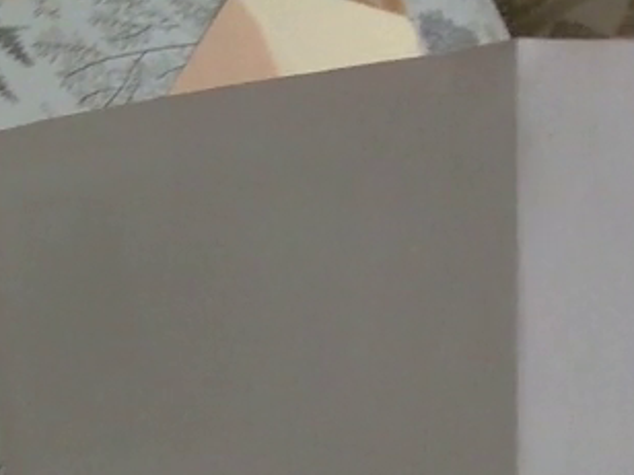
The estimated depth of the spot at (163, 44) from the camera is 37.7 cm.
The spot at (202, 432) is at a depth of 12.7 cm.
The spot at (562, 274) sits 10.8 cm from the camera.
Looking at the spot at (445, 319) and the spot at (97, 70), what sits nearer the lens is the spot at (445, 319).
By my estimate, the spot at (476, 449) is 10.6 cm from the camera.
The direct distance between the spot at (445, 319) and the spot at (163, 44) works out to 29.5 cm.
The spot at (237, 447) has a depth from the camera of 12.5 cm.
